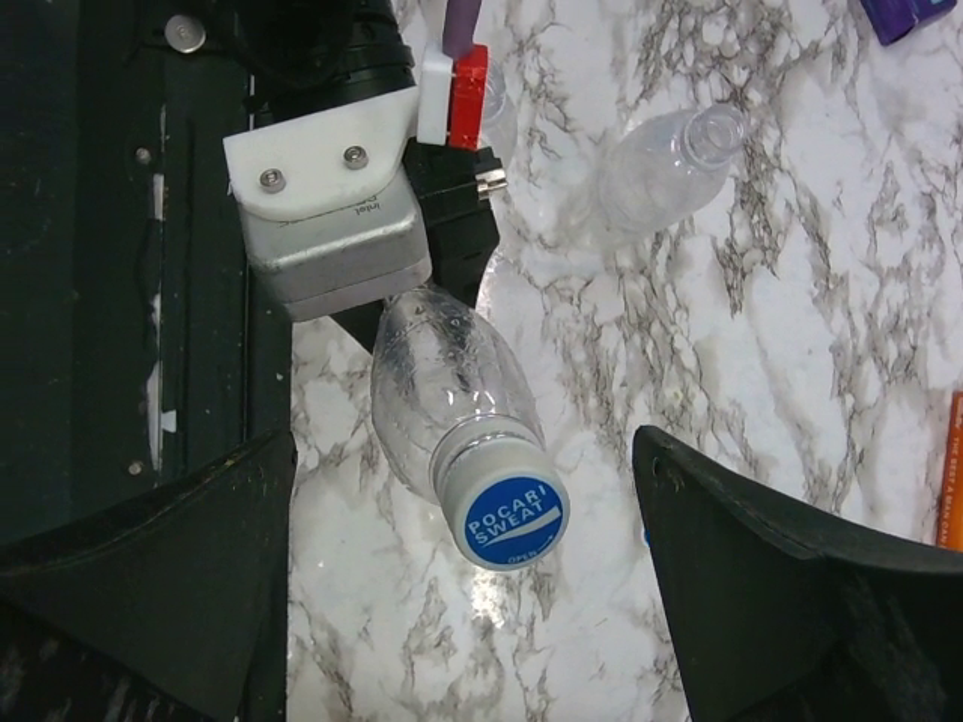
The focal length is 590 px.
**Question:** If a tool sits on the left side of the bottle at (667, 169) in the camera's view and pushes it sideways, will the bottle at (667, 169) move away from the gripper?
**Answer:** yes

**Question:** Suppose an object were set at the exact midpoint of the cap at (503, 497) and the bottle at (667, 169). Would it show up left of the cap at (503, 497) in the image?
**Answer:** no

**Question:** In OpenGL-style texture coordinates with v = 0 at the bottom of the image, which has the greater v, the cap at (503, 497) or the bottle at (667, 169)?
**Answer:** the bottle

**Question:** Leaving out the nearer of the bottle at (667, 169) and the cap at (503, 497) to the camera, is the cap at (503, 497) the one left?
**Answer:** no

